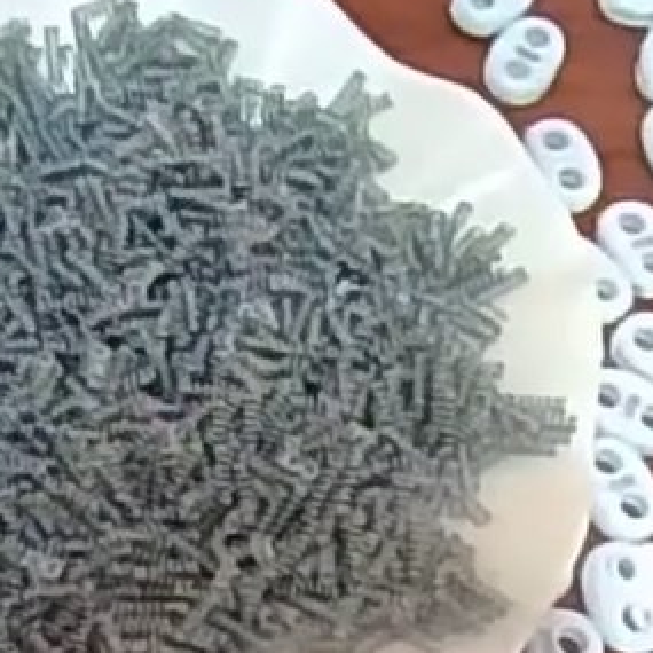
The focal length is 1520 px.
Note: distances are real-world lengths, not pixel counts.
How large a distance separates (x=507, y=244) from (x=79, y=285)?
8.6 centimetres

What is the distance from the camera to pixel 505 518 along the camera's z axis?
0.284 meters

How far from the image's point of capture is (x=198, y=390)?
29.2 centimetres

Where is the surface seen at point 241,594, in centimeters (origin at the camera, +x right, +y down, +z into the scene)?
(-1.5, 4.9, 27.6)

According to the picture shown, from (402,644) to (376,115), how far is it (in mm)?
114

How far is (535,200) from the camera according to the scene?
1.045 ft

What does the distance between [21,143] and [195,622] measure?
106 mm

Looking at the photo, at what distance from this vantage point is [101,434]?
0.942ft

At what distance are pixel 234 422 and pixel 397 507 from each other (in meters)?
0.035

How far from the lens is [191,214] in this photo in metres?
0.308

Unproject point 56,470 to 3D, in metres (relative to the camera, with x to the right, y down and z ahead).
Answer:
(-0.051, 0.027, 0.284)

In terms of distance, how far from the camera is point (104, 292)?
0.982 feet

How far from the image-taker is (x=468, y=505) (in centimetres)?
28.6

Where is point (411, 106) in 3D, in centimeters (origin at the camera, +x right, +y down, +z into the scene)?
(1.7, -4.5, 32.7)

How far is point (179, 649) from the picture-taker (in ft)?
0.888

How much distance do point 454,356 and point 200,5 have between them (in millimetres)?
96

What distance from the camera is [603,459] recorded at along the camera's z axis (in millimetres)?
310

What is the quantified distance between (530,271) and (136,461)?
8.8 cm
